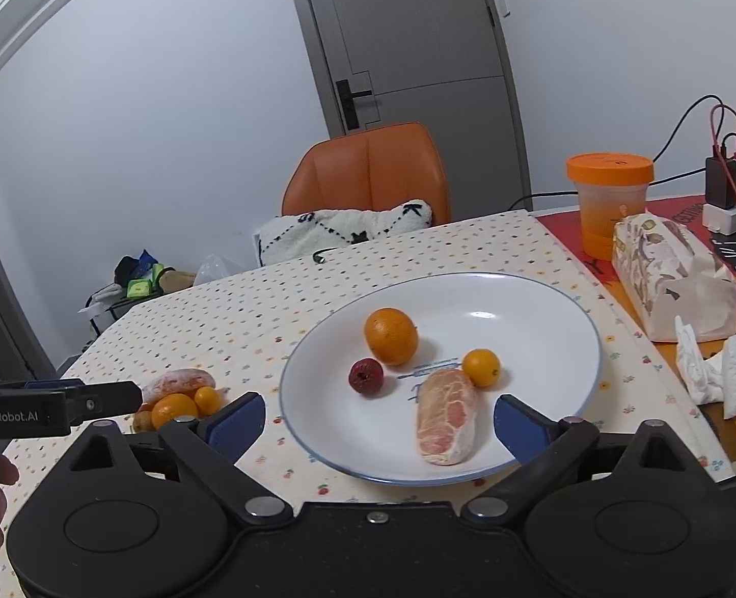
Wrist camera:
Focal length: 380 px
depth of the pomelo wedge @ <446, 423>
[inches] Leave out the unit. 7.6
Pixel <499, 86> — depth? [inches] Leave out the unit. 58.6
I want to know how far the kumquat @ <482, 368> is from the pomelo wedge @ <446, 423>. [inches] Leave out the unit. 2.0
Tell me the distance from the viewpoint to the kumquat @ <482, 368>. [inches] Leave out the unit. 9.0
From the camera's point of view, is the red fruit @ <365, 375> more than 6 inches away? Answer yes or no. Yes
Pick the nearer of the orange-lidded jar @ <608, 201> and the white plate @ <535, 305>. white plate
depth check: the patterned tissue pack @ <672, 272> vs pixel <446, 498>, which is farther patterned tissue pack @ <672, 272>
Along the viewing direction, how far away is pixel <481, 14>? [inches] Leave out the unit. 52.4
